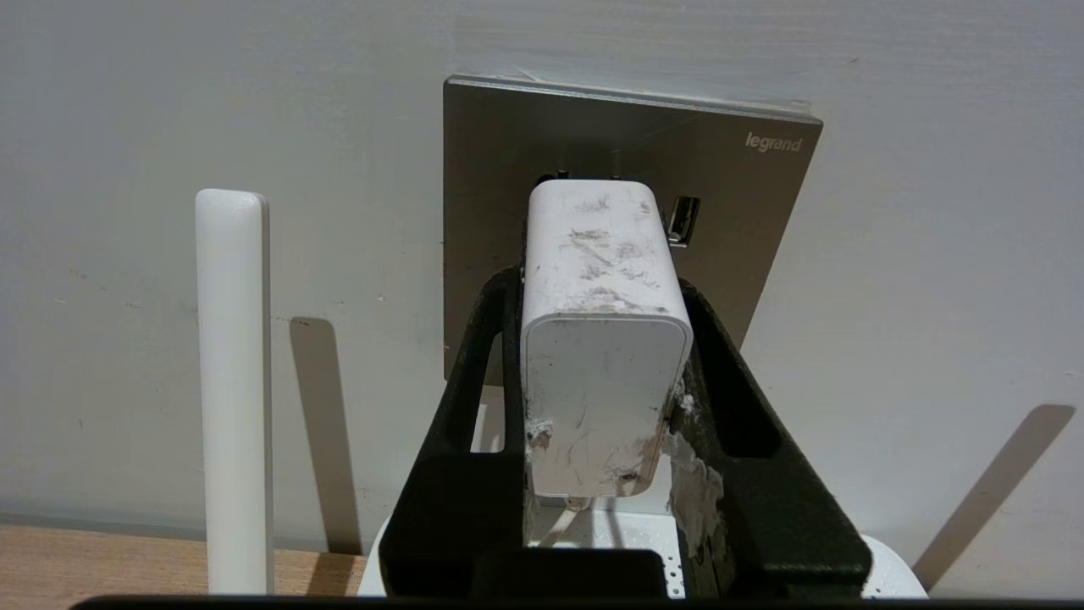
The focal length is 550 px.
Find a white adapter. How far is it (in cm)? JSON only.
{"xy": [604, 331], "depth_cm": 9.6}
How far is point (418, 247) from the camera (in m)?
0.156
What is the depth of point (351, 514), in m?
0.219
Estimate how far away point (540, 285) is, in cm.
9.9
